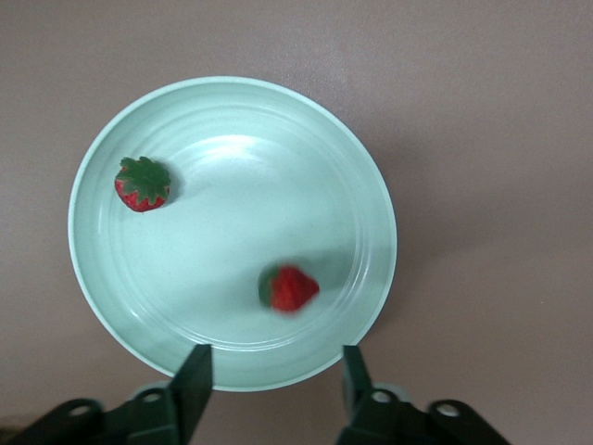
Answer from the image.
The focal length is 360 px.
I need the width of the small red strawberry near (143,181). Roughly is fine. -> 3 centimeters
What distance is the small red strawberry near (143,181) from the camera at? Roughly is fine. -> 21 centimeters
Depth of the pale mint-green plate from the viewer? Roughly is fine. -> 23 centimeters
